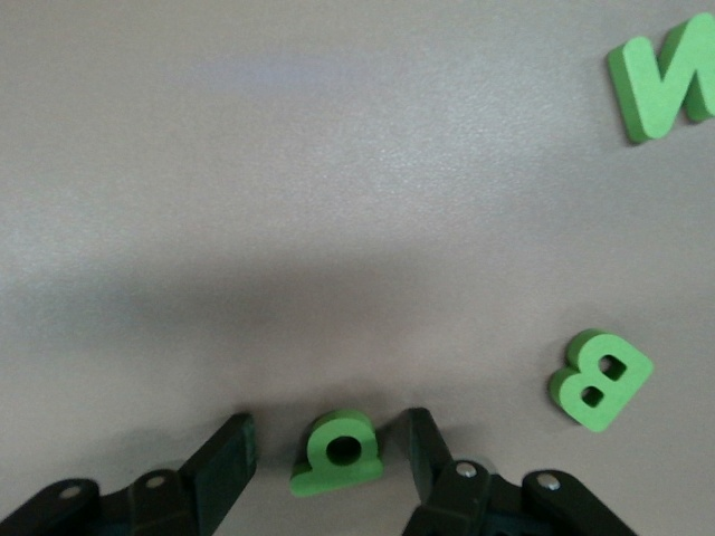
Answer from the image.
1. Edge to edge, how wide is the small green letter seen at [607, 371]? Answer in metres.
0.025
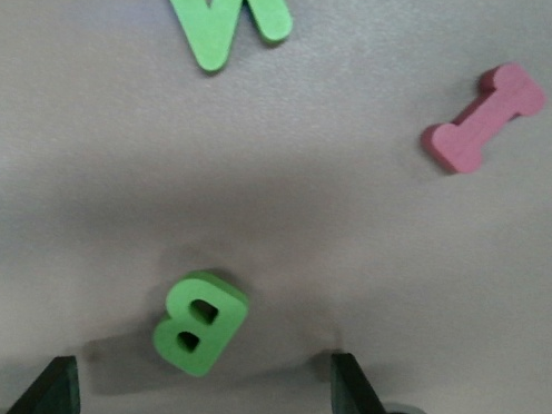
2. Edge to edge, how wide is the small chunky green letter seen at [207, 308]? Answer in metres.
0.024
